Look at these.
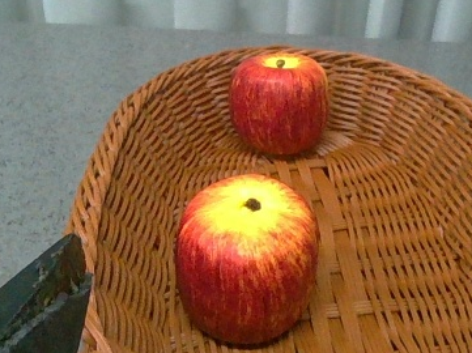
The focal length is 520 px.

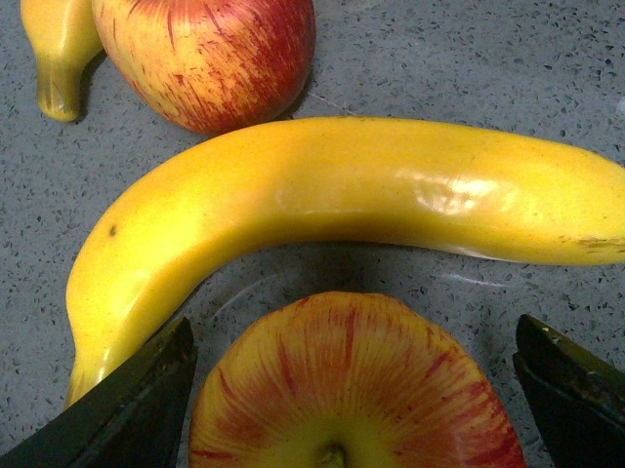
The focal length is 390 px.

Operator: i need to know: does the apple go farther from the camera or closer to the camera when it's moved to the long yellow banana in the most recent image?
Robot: farther
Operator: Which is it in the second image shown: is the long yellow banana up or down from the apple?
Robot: up
